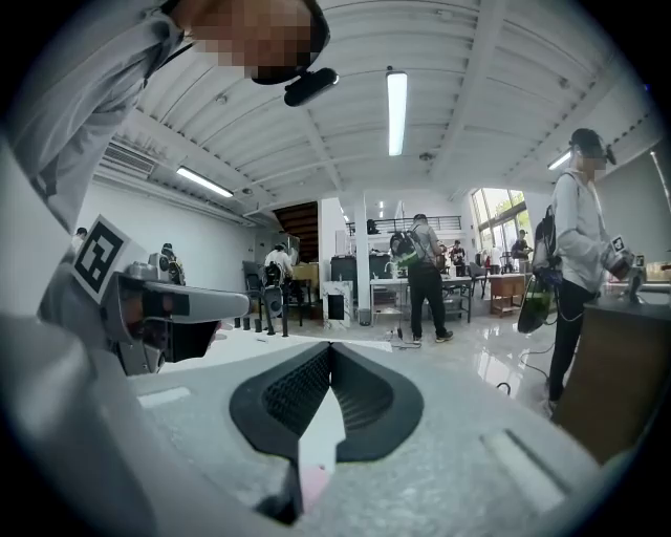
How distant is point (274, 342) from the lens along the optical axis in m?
0.840

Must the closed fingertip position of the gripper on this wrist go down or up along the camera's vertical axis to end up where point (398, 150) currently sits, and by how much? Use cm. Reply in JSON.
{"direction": "up", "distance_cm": 157.5}

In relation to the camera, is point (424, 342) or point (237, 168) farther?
point (237, 168)

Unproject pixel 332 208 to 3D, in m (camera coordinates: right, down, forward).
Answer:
(0.033, -1.553, 4.224)

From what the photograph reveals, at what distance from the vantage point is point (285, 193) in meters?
3.451

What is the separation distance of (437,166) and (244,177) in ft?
11.773

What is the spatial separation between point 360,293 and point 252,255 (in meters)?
3.798

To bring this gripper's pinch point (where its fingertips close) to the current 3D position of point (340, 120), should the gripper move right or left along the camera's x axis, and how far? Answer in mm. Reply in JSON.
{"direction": "right", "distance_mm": 117}

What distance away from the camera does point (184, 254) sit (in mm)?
2739

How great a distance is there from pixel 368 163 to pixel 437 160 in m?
1.220

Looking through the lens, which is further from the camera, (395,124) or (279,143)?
(279,143)

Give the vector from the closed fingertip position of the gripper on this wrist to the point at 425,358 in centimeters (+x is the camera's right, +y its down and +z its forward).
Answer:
(99.8, 94.3, 128.5)

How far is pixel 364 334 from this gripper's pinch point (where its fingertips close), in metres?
2.422

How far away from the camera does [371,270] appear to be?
10.003 feet

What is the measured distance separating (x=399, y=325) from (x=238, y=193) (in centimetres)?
415.6

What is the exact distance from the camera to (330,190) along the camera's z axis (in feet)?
10.299

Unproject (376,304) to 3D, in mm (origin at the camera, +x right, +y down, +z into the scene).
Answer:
(882, 788, 2968)

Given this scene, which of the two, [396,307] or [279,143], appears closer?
[279,143]

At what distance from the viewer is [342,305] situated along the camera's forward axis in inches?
100.05

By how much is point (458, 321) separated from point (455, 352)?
49.27 inches

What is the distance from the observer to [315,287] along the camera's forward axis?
11.063ft

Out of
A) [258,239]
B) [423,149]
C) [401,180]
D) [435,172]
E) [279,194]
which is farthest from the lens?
[258,239]

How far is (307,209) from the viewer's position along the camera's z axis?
13.012ft

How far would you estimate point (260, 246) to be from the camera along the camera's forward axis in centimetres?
503.9

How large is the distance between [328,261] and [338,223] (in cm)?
154.4

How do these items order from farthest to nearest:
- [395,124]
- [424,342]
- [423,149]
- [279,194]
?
[279,194] > [423,149] > [424,342] > [395,124]

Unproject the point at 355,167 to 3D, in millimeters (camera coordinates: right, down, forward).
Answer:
(450, -1800, 2647)
